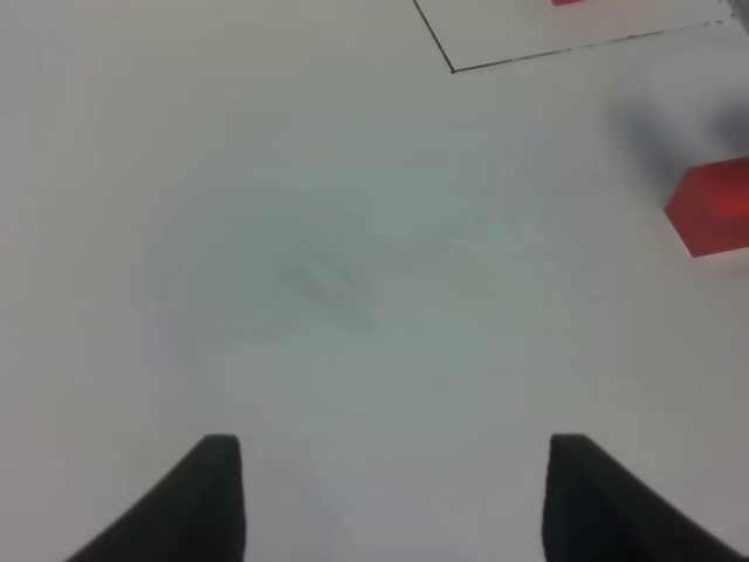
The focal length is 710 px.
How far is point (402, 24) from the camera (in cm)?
56.8
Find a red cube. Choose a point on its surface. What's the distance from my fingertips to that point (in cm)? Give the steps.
Where the fingertips would meet: pixel (400, 458), depth: about 12.4 cm
Red cube: pixel (714, 205), depth: about 41.2 cm
Forward = object depth - fingertip depth = 41.2 - 12.4 = 28.8 cm
Right of the fingertips: about 18.8 cm
Down from the fingertips: about -7.6 cm
Total distance = sqrt(forward^2 + right^2 + down^2) = sqrt(28.8^2 + 18.8^2 + (-7.6)^2) = 35.2 cm
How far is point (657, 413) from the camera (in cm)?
37.9
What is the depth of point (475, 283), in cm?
42.4
